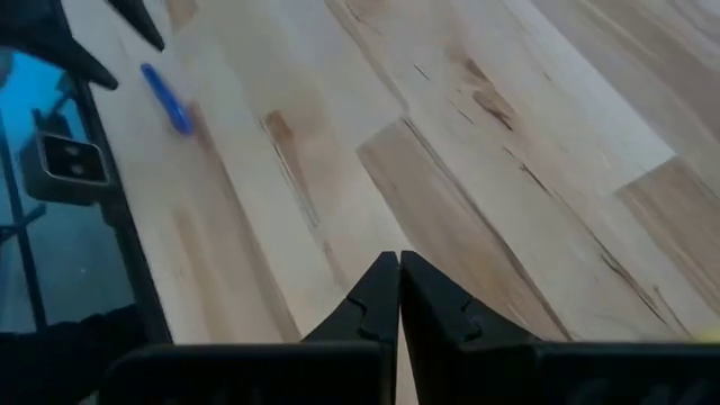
### Compute the depth of pixel column 55, row 70 in camera coordinates. Reply in plain English.
Close to 34.6 centimeters.

### farther from camera: pixel column 639, row 223 than pixel column 219, row 146? Answer yes or no.
no

### Determine the distance from pixel column 639, row 223 to pixel column 55, row 70. Reply in plain English.
Roughly 48.2 centimeters.

### At what distance from the camera does pixel column 170, row 56 appear? Reply in plain English.
I'd estimate 30.6 centimeters.

### I want to know how far pixel column 119, row 149 is from the camera. Reply in plain English.
Around 31.0 centimeters.

### I need to know: is pixel column 696, row 44 over 8 centimeters from the camera? Answer yes or no.
yes

